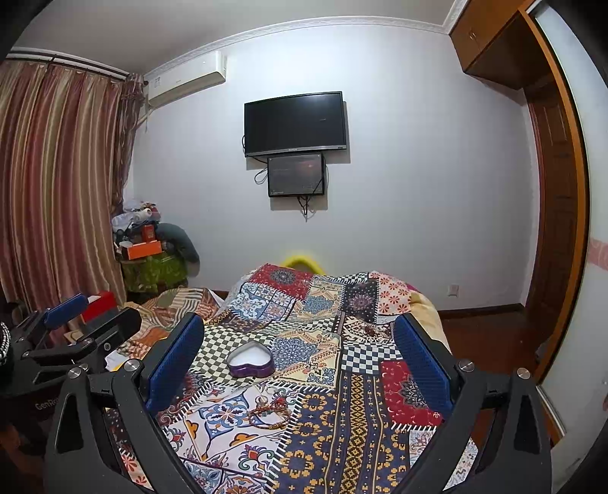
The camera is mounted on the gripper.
What's the range from the camera to point (393,401), in feet? Answer: 1.1 ft
Estimate depth: point (325,389). Report lengths in feet. Answer: 1.2 ft
Pick the farther one: point (116,244) or point (325,447). Answer: Point (116,244)
In this image, which is closer: point (144,88) or point (431,180)? Answer: Point (431,180)
dist point (325,389) to point (325,447), in feet? Answer: 0.5 ft
What's the range from the camera to point (144,285), in feet? Answer: 5.1 ft
Point (431,180) and point (144,285): distance, in feet? Answer: 7.5 ft
